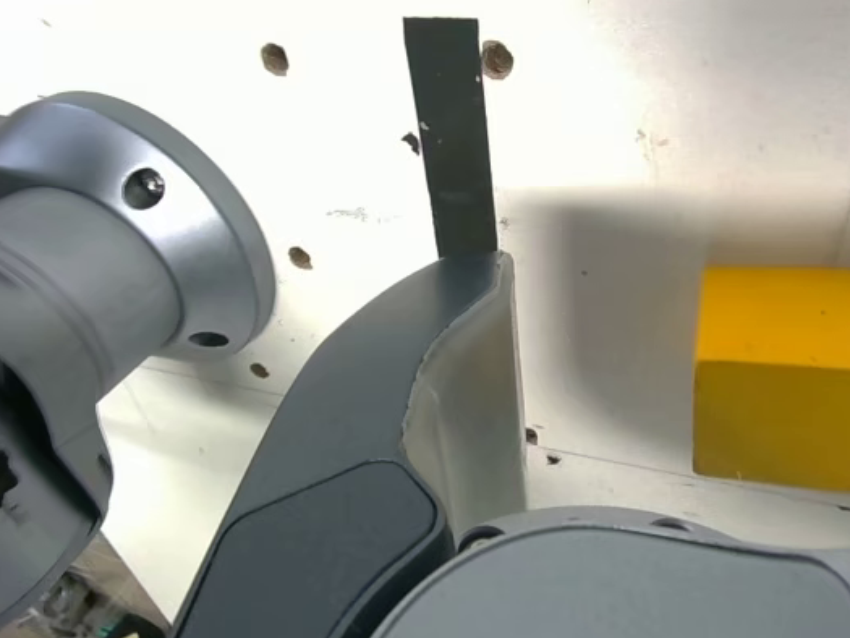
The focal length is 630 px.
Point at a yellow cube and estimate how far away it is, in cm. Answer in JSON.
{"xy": [789, 357], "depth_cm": 13.8}
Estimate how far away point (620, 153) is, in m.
0.160
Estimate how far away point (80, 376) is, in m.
0.178
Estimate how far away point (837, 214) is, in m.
0.153
